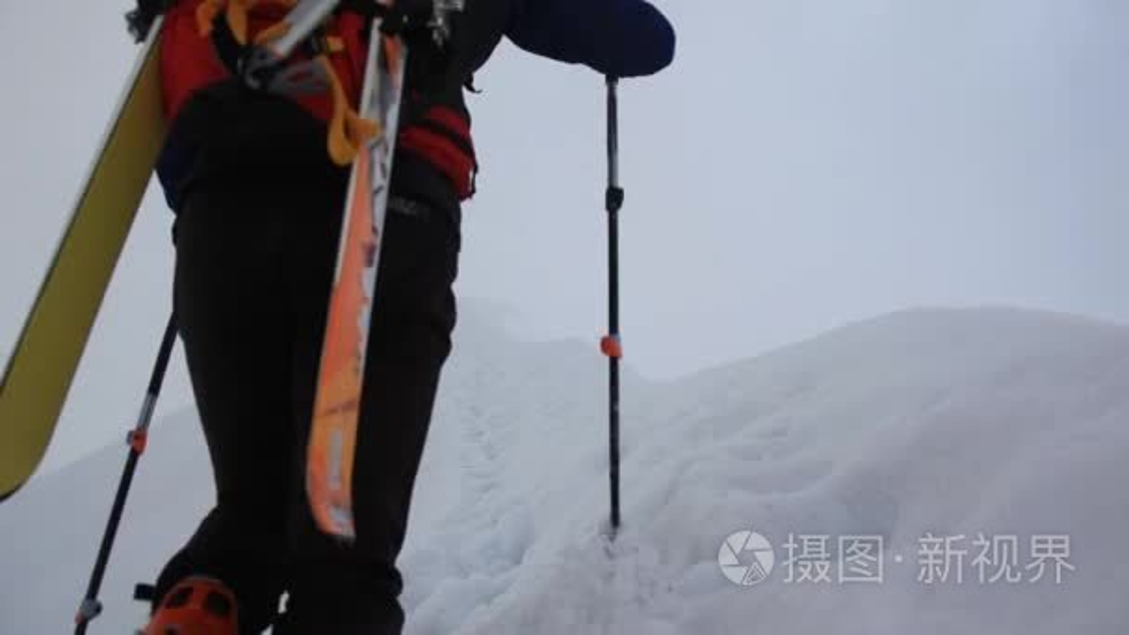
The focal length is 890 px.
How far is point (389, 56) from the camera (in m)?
1.785
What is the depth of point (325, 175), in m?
1.803
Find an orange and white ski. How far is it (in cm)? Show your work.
Location: (355, 298)
Endpoints: (325, 531), (377, 19)
Size in the image = √((377 − 325)² + (531 − 19)²) = 515 px
Actual size ≈ 90.0 cm
Distance = focal length × actual size / size in the image = 890 × 90.0 / 515 = 155.5 cm
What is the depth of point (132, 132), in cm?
189.3
